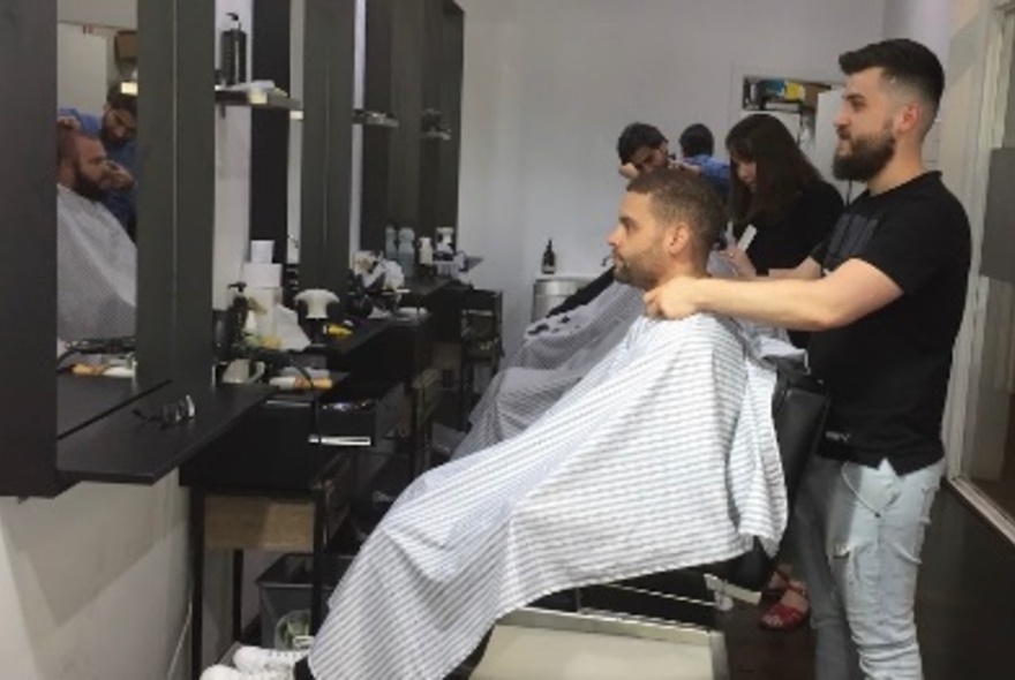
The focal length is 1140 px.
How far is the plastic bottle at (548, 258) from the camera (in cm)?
674.6
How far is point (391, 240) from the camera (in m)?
4.707
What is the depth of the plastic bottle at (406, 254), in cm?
491.0
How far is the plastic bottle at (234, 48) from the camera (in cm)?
274.8
